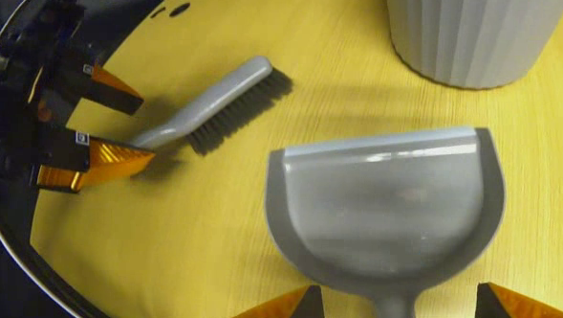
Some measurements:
> For the spot at (363, 250) and the spot at (264, 234), which is farther from the camera?
a) the spot at (264, 234)
b) the spot at (363, 250)
a
> For the spot at (410, 273) and the spot at (415, 143), which is farther from the camera?
a) the spot at (410, 273)
b) the spot at (415, 143)
b
> is the camera less than 100 mm away from the spot at (434, 197)
a) No
b) Yes
a
> I want to know how far the spot at (546, 200) is from the camera.
a) 188 mm
b) 92 mm
a
> Need depth of the spot at (371, 202) from the camera.
a) 125 mm
b) 64 mm
c) 244 mm
d) 477 mm
c
